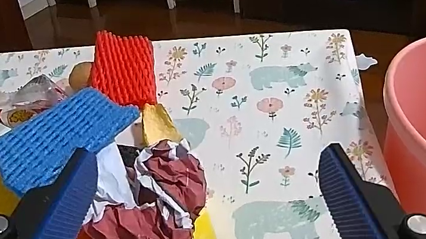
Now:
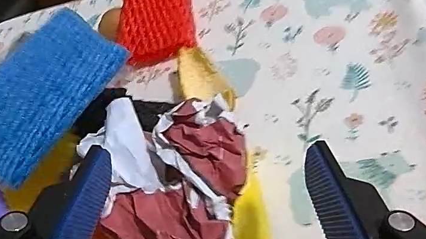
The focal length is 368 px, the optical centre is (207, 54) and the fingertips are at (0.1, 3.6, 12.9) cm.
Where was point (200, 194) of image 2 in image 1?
[171, 210]
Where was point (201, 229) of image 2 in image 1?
[172, 235]
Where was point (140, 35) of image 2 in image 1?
[109, 89]
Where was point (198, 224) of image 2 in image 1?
[170, 231]
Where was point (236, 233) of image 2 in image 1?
out of view
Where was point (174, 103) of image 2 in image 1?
[139, 147]
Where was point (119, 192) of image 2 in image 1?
[107, 204]
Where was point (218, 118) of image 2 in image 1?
[186, 155]
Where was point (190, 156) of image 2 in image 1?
[162, 182]
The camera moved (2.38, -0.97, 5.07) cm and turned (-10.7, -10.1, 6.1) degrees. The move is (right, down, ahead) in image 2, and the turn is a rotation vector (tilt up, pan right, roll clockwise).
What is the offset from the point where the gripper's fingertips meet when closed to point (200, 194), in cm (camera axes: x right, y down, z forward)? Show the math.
In image 1: (171, 210)
Lens distortion: too large to triangulate
Depth ≈ 14.1 cm
Right of the camera ≈ -0.3 cm
Down from the camera ≈ 5.6 cm
From the fingertips = (right, down, depth) - fingertips = (-0.3, 5.6, 14.1) - (0.1, 3.6, 12.9) = (-0.4, 2.0, 1.2) cm
If I closed now, would that point be between the fingertips? no
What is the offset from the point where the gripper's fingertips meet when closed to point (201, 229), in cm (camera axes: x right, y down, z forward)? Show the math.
In image 1: (172, 235)
Lens distortion: too large to triangulate
Depth ≈ 12.9 cm
Right of the camera ≈ -0.2 cm
Down from the camera ≈ 6.7 cm
From the fingertips = (right, down, depth) - fingertips = (-0.2, 6.7, 12.9) - (0.1, 3.6, 12.9) = (-0.3, 3.1, 0.0) cm
If I closed now, would that point be between the fingertips? no
